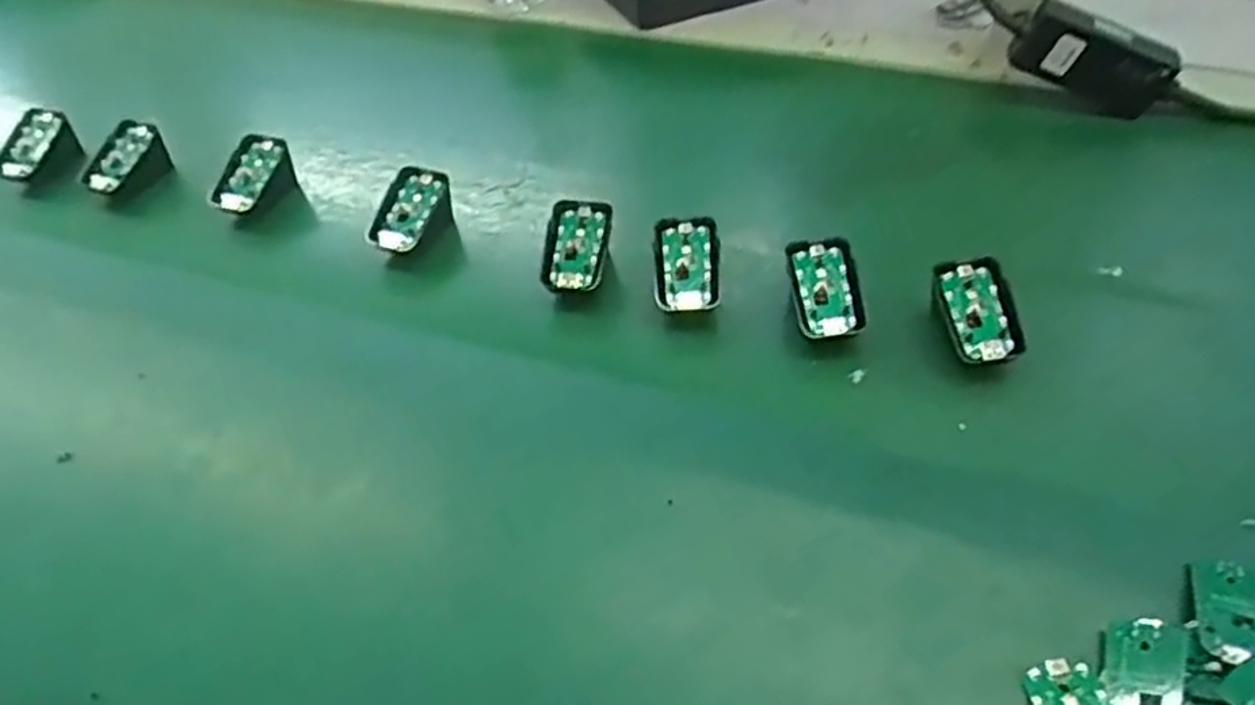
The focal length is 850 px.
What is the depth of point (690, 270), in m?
0.562
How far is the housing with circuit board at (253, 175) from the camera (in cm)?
68.1
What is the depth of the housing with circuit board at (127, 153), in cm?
70.4
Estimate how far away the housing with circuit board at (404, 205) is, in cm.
63.8
